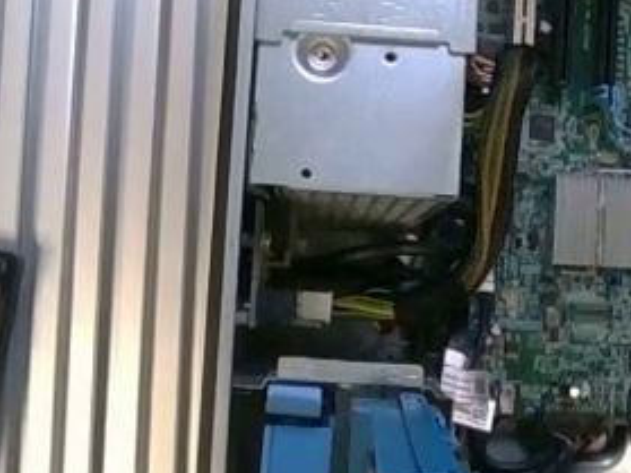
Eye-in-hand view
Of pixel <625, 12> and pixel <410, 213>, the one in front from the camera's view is pixel <410, 213>.
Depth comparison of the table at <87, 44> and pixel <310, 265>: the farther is the table at <87, 44>.
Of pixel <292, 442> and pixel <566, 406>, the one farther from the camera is pixel <566, 406>.
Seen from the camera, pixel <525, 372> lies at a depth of 40 centimetres.
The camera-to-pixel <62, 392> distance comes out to 42 centimetres.
